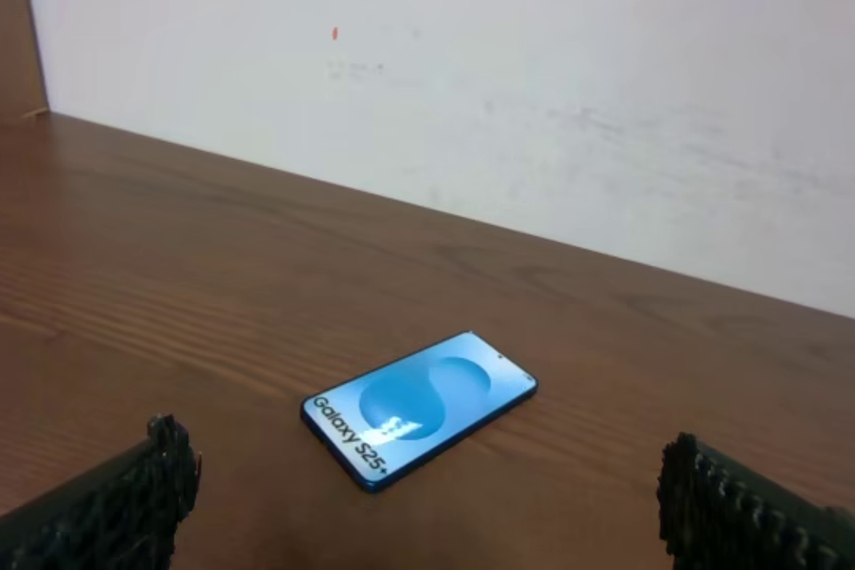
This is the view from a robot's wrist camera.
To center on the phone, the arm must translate left.
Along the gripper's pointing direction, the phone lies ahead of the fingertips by 7 in.
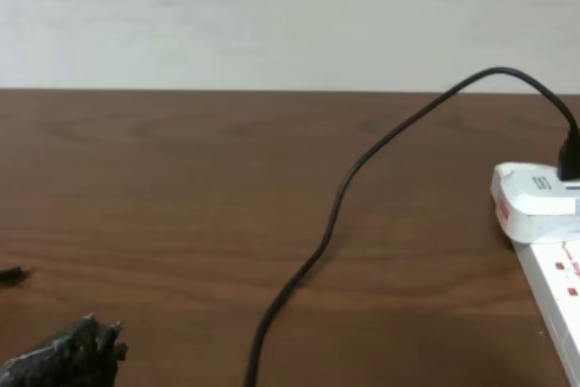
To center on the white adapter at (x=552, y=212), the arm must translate right.
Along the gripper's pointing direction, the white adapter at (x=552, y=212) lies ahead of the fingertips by 8 in.
